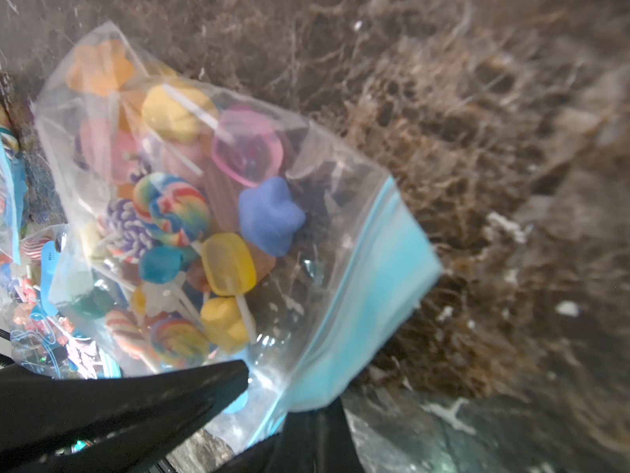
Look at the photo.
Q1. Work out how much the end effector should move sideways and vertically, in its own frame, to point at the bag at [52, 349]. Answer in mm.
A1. left by 247 millimetres, down by 112 millimetres

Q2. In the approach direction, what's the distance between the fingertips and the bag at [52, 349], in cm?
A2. 11.2 centimetres

